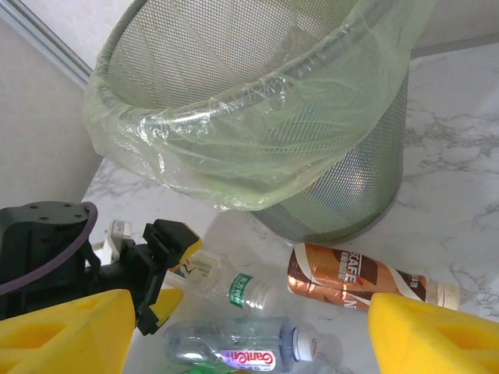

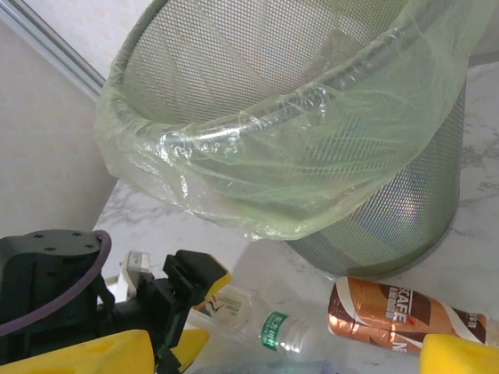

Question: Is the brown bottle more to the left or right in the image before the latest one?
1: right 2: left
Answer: 1

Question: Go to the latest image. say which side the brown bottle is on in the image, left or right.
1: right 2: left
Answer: 1

